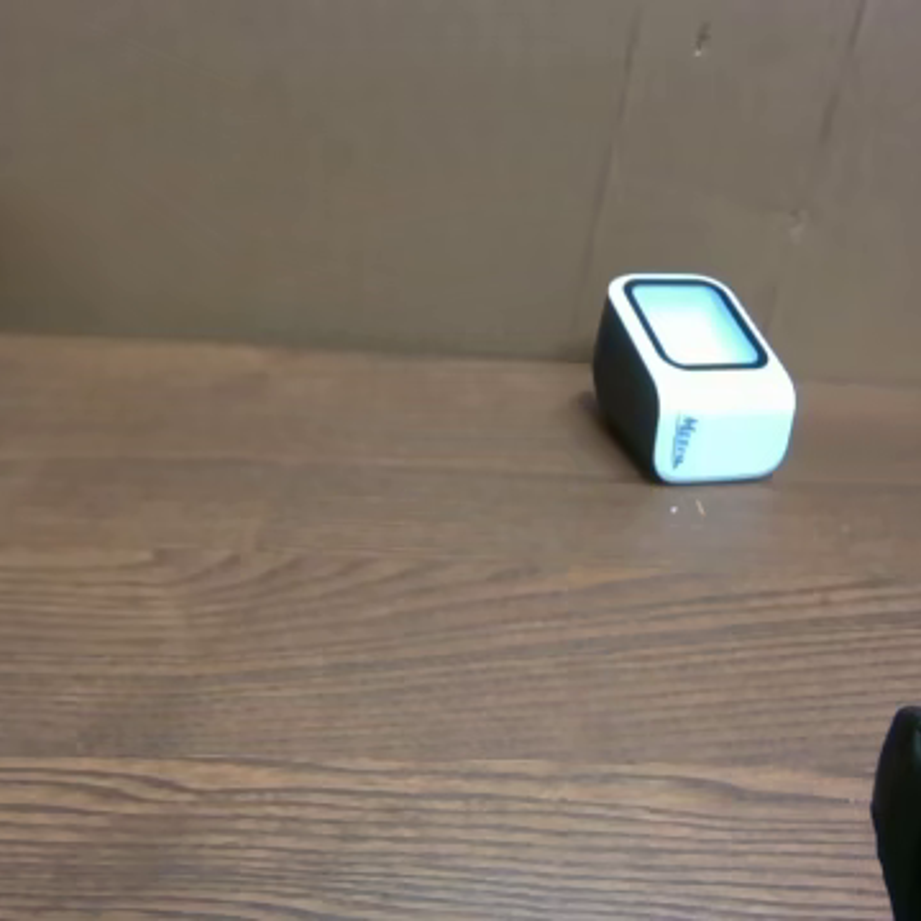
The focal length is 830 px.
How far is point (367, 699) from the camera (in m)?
0.327
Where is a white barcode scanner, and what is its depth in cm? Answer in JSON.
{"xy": [697, 395], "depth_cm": 47.0}
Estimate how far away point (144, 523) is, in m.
0.417
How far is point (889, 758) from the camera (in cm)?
9.3
